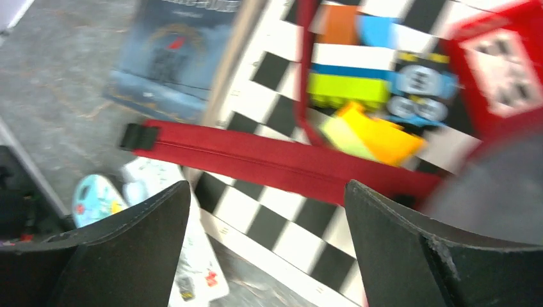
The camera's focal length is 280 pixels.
| TCP to the small red box seen at <500, 57> along tool axis | 140 millimeters. |
| the chessboard seen at <282, 224> fingertip range | 141 millimeters. |
| the small red box seen at <500, 57> left/right of gripper | Right. |
